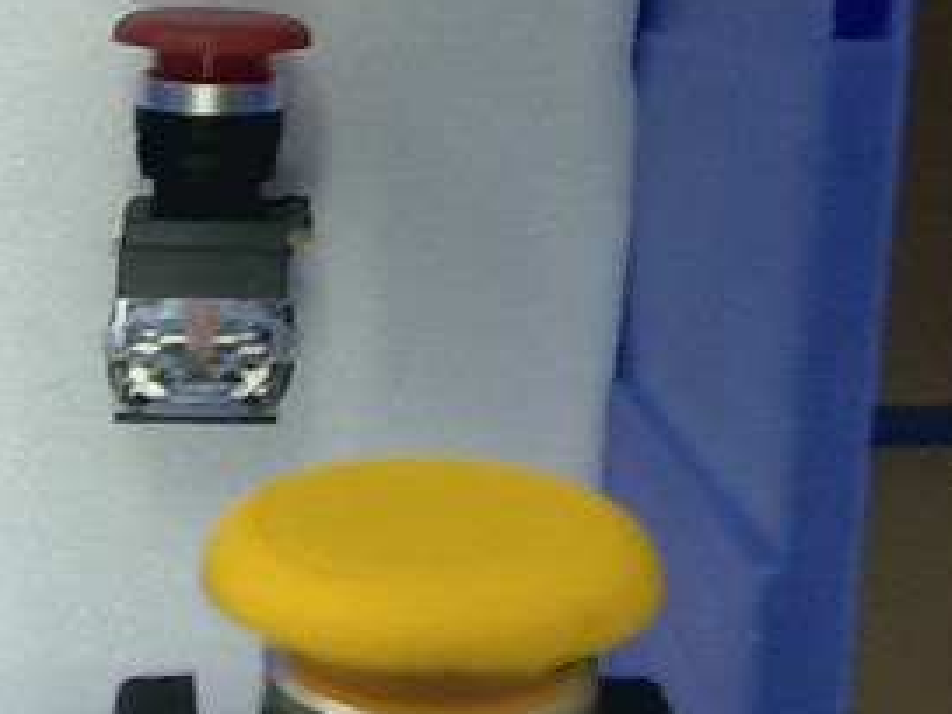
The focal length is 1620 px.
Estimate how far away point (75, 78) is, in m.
0.338
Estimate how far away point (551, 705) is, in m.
0.145
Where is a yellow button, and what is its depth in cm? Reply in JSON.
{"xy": [383, 565], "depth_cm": 15.3}
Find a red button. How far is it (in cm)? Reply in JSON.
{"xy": [201, 43], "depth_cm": 31.5}
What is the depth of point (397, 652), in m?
0.145
